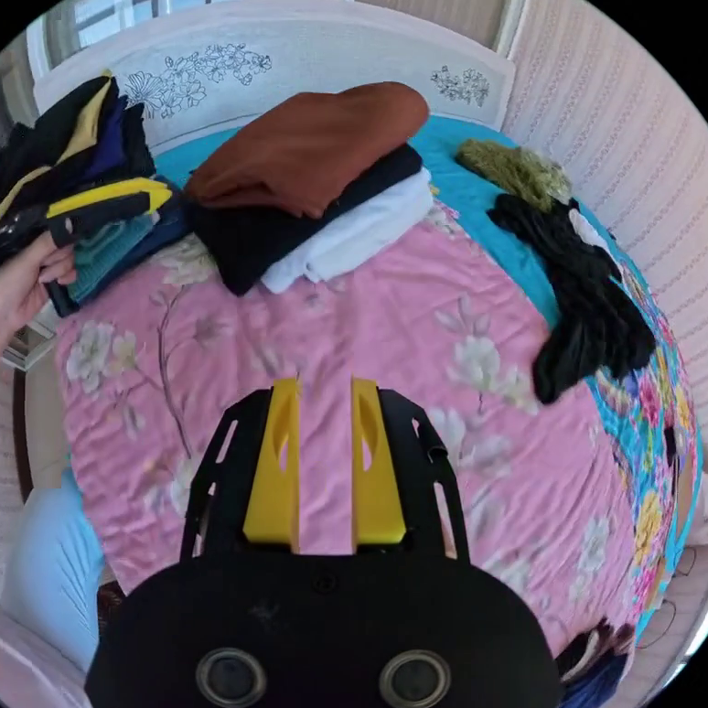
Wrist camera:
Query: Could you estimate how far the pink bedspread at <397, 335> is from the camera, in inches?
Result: 17 in.
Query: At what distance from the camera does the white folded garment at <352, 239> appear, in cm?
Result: 42 cm.
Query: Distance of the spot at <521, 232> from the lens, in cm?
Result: 65 cm.
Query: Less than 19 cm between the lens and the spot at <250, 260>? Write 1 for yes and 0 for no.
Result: 0
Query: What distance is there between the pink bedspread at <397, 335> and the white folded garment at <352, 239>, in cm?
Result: 18 cm.
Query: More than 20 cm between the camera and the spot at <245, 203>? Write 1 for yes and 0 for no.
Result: 1
